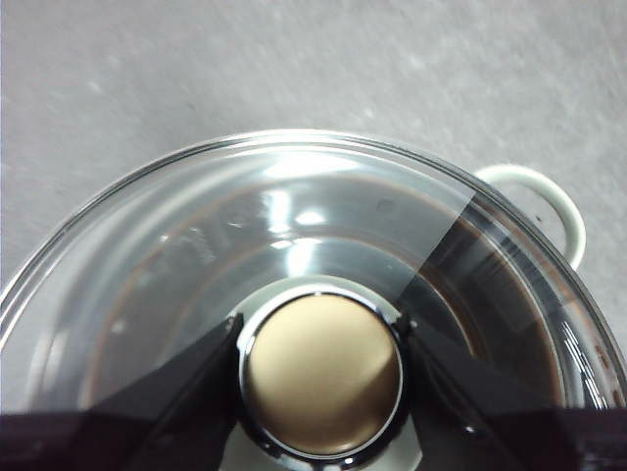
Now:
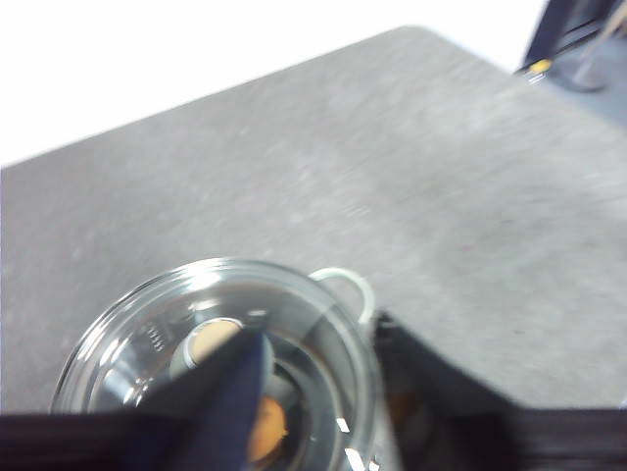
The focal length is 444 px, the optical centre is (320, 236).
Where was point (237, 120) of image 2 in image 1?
out of view
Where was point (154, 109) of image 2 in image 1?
out of view
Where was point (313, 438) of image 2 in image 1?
hidden
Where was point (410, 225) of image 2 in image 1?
[593, 91]
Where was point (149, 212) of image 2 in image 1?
[197, 31]
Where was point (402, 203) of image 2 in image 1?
[582, 54]
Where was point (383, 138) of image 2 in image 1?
out of view
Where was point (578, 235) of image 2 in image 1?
out of view
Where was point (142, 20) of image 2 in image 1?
out of view
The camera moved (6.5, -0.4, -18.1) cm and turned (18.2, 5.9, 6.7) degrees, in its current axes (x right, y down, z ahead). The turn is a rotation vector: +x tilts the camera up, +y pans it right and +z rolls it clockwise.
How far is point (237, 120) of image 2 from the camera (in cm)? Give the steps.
Same point in image 1: out of view, so can't triangulate
Estimated depth ~ 75.7 cm
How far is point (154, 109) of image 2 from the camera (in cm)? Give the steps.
Same point in image 1: out of view, so can't triangulate
Estimated depth ~ 74.7 cm
